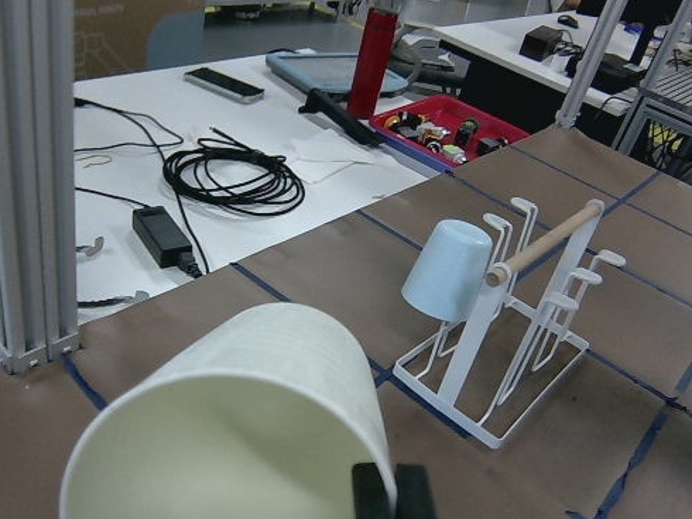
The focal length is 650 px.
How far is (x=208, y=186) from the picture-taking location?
1.06 metres

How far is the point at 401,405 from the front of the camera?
65.5 centimetres

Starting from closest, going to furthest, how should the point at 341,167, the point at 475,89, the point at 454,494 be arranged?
1. the point at 454,494
2. the point at 341,167
3. the point at 475,89

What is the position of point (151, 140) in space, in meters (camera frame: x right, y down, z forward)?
(-0.340, -0.209, 1.154)

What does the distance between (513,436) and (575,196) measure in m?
0.61

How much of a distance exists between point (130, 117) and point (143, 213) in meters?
0.37

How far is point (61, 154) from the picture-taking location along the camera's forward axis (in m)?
0.49

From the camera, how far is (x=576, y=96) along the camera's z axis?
135.7cm

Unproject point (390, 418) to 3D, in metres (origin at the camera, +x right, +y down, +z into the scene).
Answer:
(0.044, 0.156, 0.638)

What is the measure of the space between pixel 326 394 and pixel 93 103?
3.980 feet

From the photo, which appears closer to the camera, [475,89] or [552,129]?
[552,129]

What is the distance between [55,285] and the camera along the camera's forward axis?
546mm

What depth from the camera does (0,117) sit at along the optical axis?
435 mm

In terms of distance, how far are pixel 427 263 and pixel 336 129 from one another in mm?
764

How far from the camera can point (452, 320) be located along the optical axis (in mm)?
648

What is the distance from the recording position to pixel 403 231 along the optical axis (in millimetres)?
927

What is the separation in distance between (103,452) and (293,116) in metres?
1.24

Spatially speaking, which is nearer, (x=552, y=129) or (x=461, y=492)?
(x=461, y=492)

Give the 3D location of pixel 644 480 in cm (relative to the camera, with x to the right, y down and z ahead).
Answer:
(29.4, 21.8, 64.0)

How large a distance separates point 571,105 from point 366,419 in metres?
1.36

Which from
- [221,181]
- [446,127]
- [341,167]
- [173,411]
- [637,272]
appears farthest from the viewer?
[446,127]

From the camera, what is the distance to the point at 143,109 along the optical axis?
124.6 centimetres
